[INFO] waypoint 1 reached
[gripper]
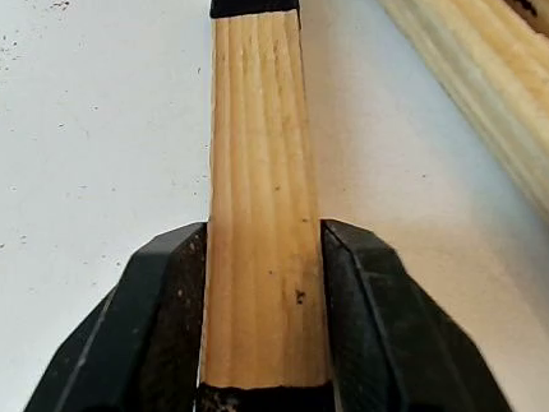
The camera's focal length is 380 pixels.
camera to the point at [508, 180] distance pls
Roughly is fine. About 101 mm.
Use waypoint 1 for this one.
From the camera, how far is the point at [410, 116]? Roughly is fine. About 112 mm.
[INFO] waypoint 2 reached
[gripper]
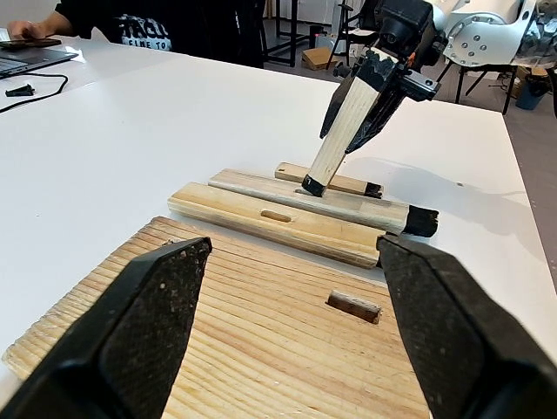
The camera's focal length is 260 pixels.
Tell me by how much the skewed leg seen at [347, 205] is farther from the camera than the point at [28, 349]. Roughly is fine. About 114 mm.
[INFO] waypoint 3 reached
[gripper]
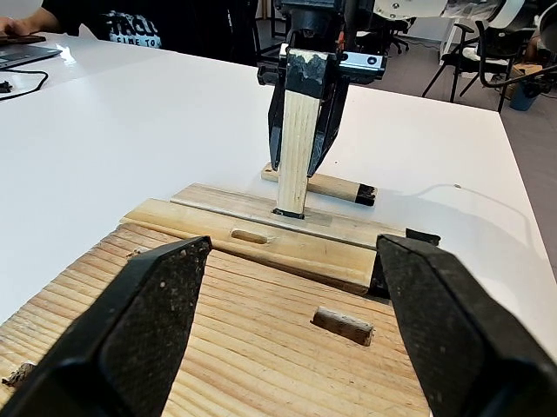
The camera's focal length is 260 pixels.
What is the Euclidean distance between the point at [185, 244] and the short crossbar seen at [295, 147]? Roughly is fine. About 148 mm.
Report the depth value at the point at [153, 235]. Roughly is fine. About 223 mm.
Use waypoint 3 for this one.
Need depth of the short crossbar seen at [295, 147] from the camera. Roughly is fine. About 210 mm.
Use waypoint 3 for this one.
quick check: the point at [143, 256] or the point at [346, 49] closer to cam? The point at [143, 256].
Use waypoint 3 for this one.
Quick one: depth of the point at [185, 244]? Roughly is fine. About 84 mm.
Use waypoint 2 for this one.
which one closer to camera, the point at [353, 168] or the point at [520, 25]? The point at [520, 25].
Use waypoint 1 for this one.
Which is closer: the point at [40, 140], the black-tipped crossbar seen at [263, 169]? The black-tipped crossbar seen at [263, 169].
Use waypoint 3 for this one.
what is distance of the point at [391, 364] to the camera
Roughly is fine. About 158 mm.
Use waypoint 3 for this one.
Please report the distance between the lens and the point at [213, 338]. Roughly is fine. About 161 mm.
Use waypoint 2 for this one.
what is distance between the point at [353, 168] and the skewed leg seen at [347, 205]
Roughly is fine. About 125 mm.
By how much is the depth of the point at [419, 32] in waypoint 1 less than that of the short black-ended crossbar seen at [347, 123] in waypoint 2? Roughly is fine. 131 mm.
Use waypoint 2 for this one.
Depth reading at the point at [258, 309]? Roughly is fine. About 189 mm.
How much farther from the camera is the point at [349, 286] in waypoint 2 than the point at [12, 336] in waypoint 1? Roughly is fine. 110 mm.
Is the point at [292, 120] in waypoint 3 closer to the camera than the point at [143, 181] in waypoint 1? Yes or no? No.
